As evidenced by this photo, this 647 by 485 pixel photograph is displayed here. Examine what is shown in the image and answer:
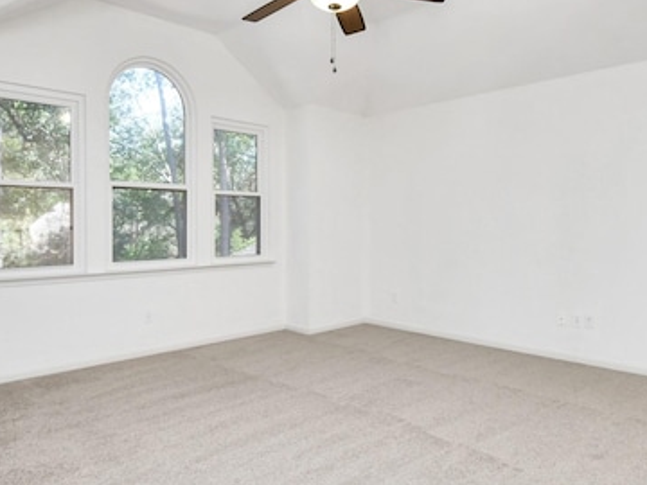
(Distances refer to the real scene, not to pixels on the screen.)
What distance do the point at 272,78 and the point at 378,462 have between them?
4.10 metres

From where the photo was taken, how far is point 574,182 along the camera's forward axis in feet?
15.2

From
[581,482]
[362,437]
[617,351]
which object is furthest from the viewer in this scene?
[617,351]

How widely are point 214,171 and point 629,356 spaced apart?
4174mm

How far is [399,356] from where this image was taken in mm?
4920

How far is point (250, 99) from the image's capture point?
18.9ft

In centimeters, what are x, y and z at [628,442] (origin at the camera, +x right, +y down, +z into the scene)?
(171, 112, 298)

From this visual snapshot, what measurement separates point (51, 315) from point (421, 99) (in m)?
4.11

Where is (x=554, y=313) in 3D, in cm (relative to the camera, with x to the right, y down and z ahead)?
(210, 64, 480)

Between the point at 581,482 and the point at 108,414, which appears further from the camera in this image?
the point at 108,414

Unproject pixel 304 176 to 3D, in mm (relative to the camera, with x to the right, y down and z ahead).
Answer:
(-202, -738, 5922)

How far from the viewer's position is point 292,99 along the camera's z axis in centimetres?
583

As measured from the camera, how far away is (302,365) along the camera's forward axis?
4647mm

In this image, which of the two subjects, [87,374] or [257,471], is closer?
[257,471]

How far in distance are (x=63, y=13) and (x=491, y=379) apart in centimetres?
457

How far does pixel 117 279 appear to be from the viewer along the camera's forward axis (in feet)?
15.9

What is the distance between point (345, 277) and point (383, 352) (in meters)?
1.44

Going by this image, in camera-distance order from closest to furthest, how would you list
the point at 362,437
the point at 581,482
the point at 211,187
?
the point at 581,482
the point at 362,437
the point at 211,187

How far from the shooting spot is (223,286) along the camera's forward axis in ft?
18.3

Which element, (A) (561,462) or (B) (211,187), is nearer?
(A) (561,462)

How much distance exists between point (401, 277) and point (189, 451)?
11.9 ft

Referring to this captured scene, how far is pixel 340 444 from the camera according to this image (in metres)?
3.02

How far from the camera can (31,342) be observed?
4358 millimetres
